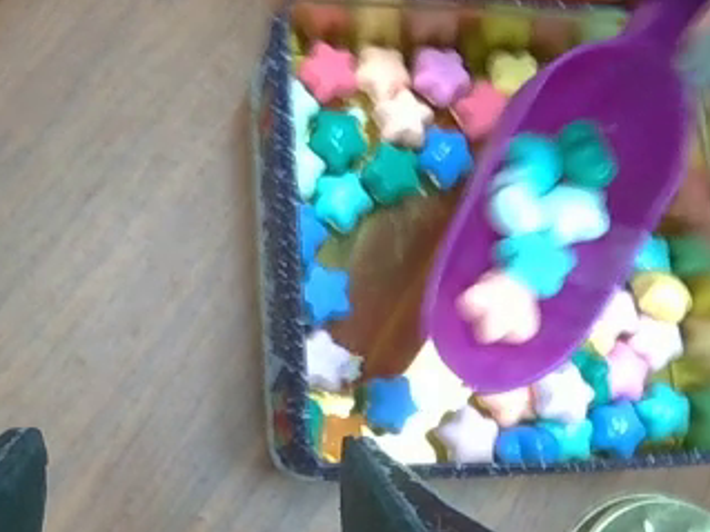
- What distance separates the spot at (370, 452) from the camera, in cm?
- 13.2 cm
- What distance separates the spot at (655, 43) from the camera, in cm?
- 29.0 cm
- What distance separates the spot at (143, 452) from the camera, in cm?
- 30.4 cm
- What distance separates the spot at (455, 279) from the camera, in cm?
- 28.1 cm
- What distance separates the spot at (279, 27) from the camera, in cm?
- 30.5 cm
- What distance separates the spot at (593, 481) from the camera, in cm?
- 35.5 cm
